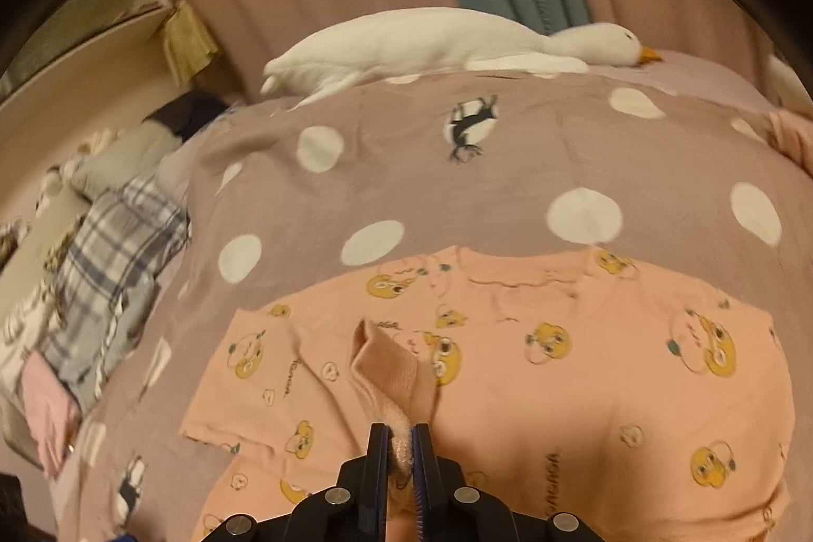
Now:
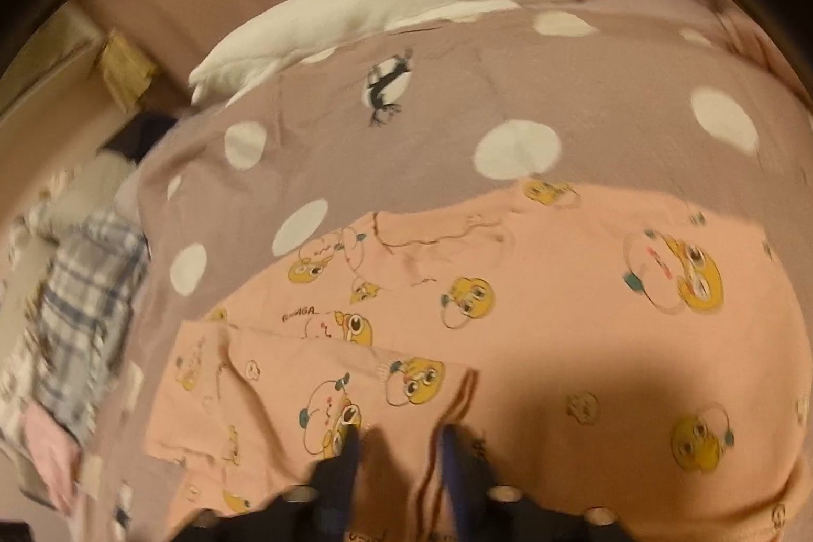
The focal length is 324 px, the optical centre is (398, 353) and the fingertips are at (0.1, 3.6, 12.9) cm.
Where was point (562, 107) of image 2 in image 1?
[627, 185]
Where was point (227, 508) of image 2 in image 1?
[282, 499]
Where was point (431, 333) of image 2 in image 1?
[517, 365]
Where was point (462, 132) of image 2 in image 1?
[538, 189]
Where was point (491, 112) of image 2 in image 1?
[565, 176]
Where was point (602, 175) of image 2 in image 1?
[655, 254]
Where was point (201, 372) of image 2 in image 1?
[260, 363]
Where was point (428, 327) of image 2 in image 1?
[514, 360]
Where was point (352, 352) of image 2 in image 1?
[441, 371]
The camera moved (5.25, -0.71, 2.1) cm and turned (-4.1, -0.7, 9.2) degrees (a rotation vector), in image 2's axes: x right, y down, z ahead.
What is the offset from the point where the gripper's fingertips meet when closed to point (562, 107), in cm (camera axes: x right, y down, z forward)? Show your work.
In image 1: (627, 185)
Lens distortion: too large to triangulate
Depth ~ 16.9 cm
Right of the camera ~ 12.5 cm
Down from the camera ~ -18.7 cm
From the fingertips = (right, down, depth) - fingertips = (12.5, -18.7, 16.9) - (0.1, 3.6, 12.9) = (12.4, -22.3, 4.0) cm
Between the fingers? no
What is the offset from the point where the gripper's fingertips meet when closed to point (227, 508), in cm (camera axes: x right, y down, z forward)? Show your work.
In image 1: (282, 499)
Lens distortion: too large to triangulate
Depth ~ 16.3 cm
Right of the camera ~ -10.6 cm
Down from the camera ~ 9.6 cm
From the fingertips = (right, down, depth) - fingertips = (-10.6, 9.6, 16.3) - (0.1, 3.6, 12.9) = (-10.7, 6.0, 3.4) cm
Between the fingers? no
